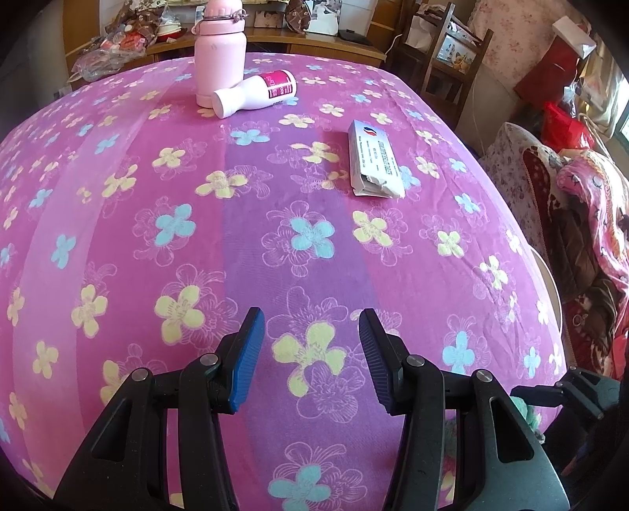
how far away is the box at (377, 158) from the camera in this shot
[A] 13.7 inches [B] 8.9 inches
[B] 8.9 inches

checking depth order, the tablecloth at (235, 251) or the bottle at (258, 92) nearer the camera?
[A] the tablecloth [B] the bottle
[A] the tablecloth

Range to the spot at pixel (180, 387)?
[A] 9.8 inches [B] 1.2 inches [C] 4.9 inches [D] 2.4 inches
[D] 2.4 inches

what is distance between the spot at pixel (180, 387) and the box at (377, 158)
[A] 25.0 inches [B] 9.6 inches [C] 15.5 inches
[B] 9.6 inches

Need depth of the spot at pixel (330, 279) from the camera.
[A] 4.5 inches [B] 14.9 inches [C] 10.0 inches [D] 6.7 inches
[D] 6.7 inches

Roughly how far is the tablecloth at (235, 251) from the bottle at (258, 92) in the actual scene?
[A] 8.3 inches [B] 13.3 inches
[A] 8.3 inches

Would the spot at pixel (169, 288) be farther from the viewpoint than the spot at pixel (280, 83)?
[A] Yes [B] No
[B] No

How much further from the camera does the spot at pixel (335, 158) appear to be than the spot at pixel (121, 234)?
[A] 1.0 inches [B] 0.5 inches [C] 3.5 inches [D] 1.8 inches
[C] 3.5 inches

